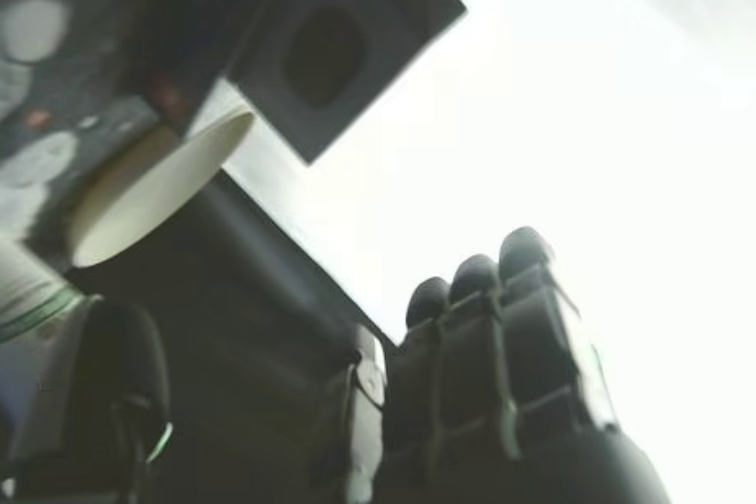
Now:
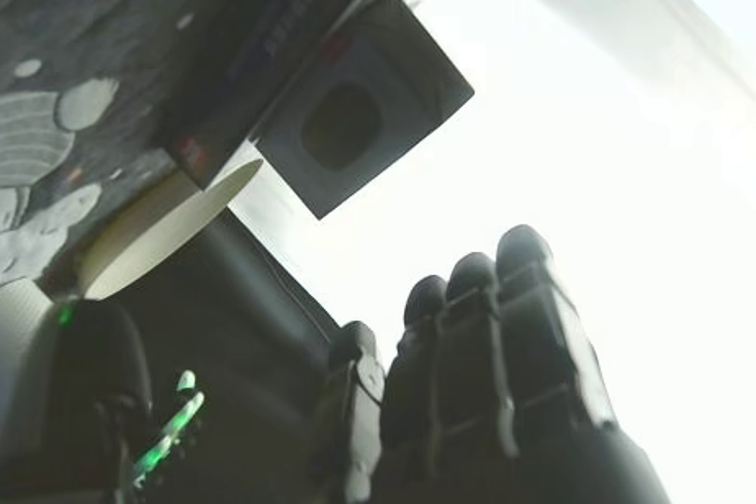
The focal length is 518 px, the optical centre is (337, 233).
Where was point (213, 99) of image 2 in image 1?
[184, 32]
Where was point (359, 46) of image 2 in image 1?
out of view
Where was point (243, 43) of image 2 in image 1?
out of view
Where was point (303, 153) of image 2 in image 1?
[286, 90]
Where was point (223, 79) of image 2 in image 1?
[192, 9]
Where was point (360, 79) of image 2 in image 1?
out of view
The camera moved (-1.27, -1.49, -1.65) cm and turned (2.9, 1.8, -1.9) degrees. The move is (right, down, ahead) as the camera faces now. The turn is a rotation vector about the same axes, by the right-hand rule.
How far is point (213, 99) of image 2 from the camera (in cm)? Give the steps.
In image 1: (184, 32)
Lens distortion: small
Without the rotation = (184, 32) rotated by (-2.9, -1.8, 1.9) degrees = (175, 55)
Shift in y = 55 − 99 = -44 px
Pixels from centre = 55 − 233 = -178 px
Depth = (focal length × move down − pixels from centre × move ahead) / shift = (518 × (-1.49) − (-178) × (-1.65)) / (-44) = (-771.82 − 293.7) / (-44) = -1065.52 / (-44) = 24.2 cm
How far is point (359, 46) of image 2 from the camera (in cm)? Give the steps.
In image 1: out of view, so can't triangulate
Depth ≈ 21.1 cm
